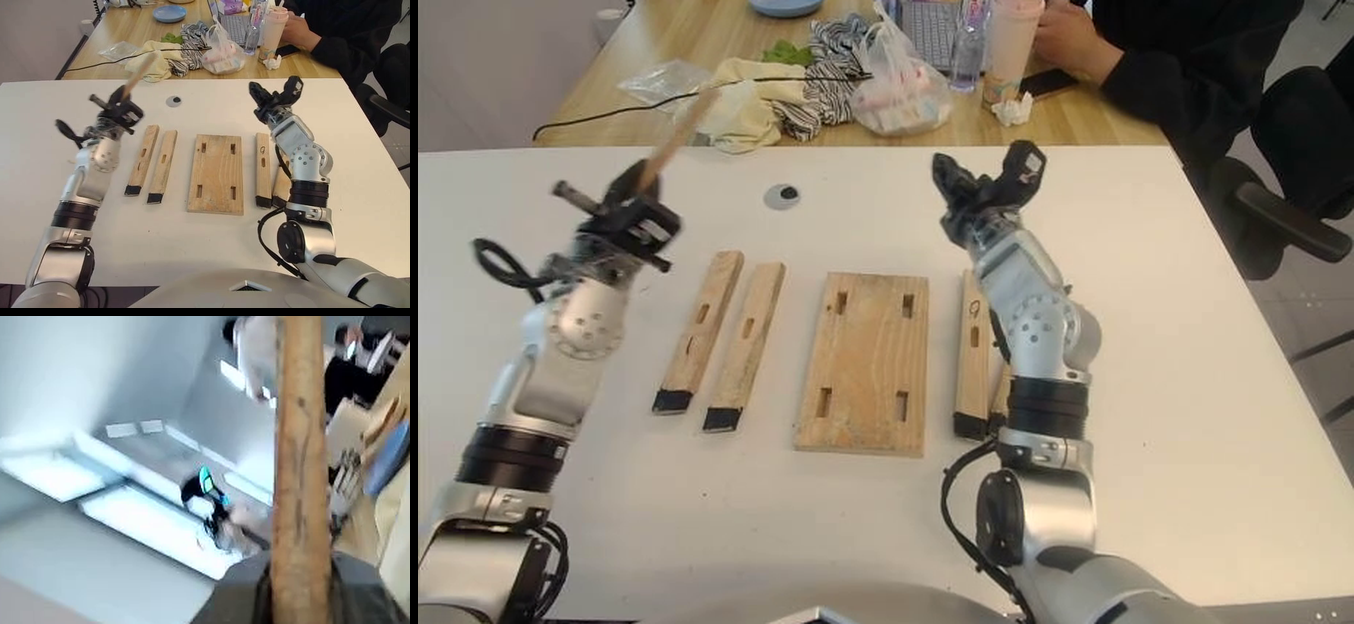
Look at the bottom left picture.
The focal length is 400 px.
What is the depth separation between the spot at 362,620 and the crossbar near 297,372, the farther of the two? I need it in cm. Round it. Answer in a sentence.
Answer: Depth difference is 4 centimetres.
Estimate depth: the spot at 405,542. I need it in cm. Round it. Tell me briefly.
Answer: Maybe 40 centimetres.
Give me the depth of the spot at 328,547. I need it in cm. Round it. Answer in a sentence.
Answer: The spot at 328,547 sits about 8 centimetres away.
So how far away from us is the spot at 303,612 in this picture? I need it in cm. Round it. Tell me briefly.
Answer: Around 7 centimetres.
